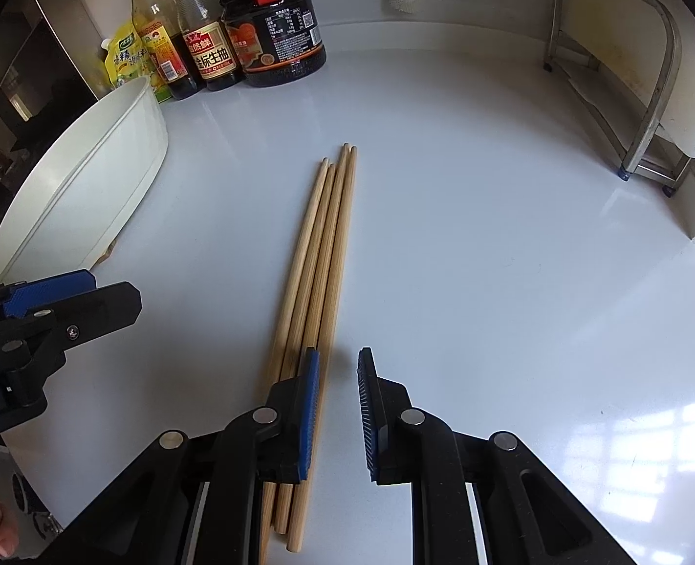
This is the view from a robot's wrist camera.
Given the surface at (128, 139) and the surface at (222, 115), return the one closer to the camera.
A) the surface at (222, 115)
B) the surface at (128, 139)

B

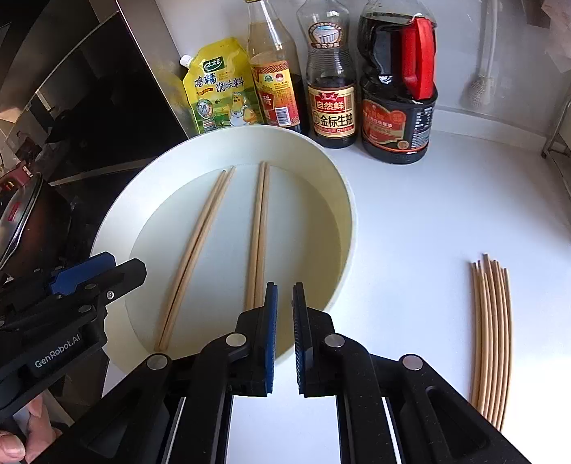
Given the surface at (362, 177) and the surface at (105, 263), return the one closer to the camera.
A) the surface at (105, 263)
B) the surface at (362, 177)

A

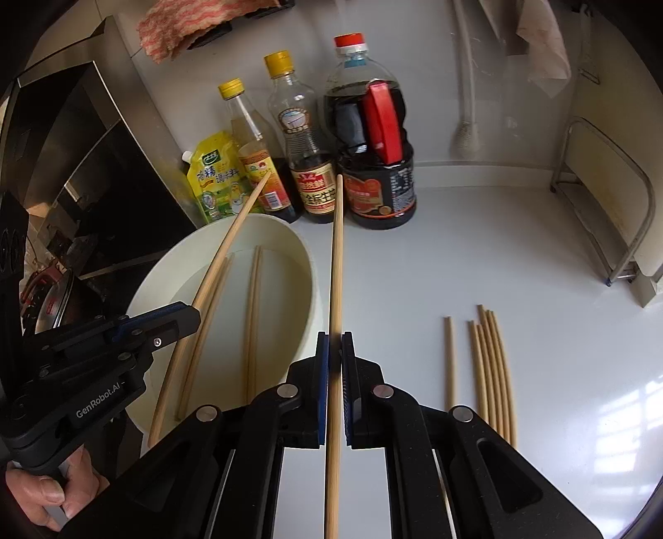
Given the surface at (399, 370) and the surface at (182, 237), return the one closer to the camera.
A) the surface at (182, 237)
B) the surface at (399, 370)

B

